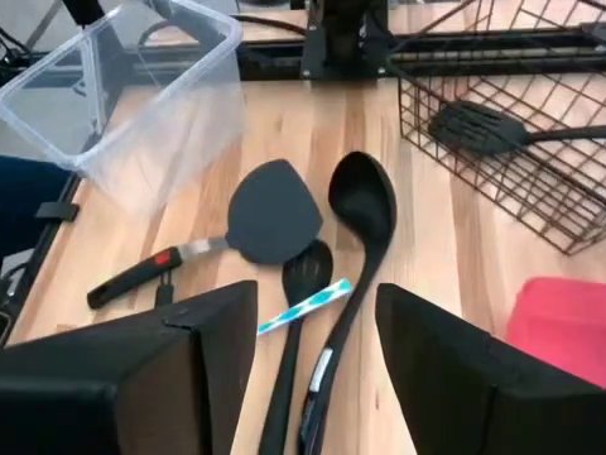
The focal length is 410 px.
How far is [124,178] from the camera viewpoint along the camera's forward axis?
1.438 ft

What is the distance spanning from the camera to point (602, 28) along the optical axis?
58.5cm

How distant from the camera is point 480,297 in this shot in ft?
1.401

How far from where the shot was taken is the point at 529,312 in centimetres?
40.3

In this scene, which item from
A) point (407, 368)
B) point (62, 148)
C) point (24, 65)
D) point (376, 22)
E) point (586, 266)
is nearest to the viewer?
point (407, 368)

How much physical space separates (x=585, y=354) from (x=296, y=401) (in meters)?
0.270

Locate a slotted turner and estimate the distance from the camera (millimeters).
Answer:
[481, 127], 529 millimeters

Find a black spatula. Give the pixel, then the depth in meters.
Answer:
(273, 216), 0.471 meters

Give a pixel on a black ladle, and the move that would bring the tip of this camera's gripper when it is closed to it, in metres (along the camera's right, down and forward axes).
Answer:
[361,196], offset (0.060, -0.053, 0.350)

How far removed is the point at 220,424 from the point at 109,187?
0.417 meters

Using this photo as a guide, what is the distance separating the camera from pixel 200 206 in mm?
518

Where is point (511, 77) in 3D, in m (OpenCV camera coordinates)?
(0.288, -0.207, 0.582)

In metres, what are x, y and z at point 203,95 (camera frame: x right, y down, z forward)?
(-0.115, -0.152, 0.466)

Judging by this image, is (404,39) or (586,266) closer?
(586,266)

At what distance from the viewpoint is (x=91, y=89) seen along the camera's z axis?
0.540 metres

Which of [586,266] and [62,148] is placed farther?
[62,148]

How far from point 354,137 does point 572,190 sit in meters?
0.261

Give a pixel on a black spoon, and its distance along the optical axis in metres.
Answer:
[304,268], 0.447 metres

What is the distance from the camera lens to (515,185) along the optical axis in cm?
49.2

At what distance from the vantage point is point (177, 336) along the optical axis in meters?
0.059

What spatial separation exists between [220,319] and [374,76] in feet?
1.889
